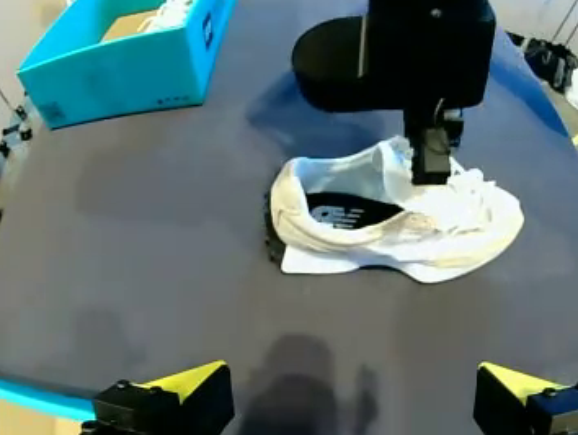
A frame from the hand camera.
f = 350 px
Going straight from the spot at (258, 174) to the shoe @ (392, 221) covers 0.20 meters.
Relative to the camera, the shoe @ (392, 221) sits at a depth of 0.28 meters.
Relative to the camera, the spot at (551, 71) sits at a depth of 1.68 meters.
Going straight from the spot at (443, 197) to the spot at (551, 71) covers 2.32 meters.
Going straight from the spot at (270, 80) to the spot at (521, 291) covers 0.47 meters.
